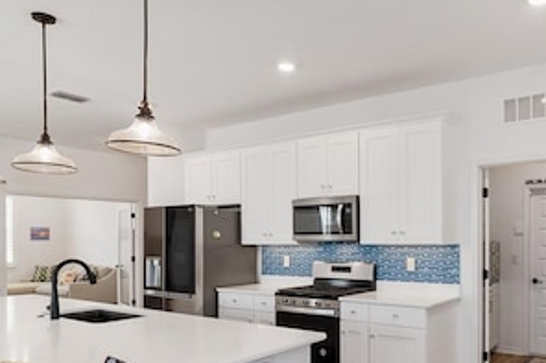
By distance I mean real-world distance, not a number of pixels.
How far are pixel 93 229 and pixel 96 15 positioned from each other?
7.60 meters

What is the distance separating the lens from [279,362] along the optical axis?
227 centimetres

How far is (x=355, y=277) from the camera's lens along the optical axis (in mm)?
4481

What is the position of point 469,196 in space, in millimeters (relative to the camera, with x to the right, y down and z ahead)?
(1734, 121, 3836)

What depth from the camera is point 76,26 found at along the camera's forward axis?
11.9 ft

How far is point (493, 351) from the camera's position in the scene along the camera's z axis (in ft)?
15.9

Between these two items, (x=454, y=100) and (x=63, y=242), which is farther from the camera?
(x=63, y=242)

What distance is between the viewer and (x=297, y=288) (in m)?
4.50

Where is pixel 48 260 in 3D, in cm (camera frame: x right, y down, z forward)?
(-420, 166, 1057)

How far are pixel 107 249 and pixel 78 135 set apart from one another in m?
3.54

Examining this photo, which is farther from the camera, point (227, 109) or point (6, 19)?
point (227, 109)

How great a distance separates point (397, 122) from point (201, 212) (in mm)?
2392

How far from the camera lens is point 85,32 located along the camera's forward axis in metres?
3.70

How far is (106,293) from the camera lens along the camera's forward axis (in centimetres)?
883

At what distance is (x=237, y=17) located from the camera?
129 inches

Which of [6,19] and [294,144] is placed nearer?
[6,19]

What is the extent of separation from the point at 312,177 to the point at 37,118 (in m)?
3.35

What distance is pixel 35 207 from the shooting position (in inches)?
417

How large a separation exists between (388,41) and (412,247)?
1.87m

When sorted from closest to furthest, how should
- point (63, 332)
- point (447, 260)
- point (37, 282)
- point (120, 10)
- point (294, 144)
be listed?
point (63, 332), point (120, 10), point (447, 260), point (294, 144), point (37, 282)

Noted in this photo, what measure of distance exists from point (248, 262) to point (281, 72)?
235 centimetres

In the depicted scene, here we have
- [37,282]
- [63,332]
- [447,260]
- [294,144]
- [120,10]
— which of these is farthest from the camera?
[37,282]

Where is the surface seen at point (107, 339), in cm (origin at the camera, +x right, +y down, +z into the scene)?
(-76, 79, 248)
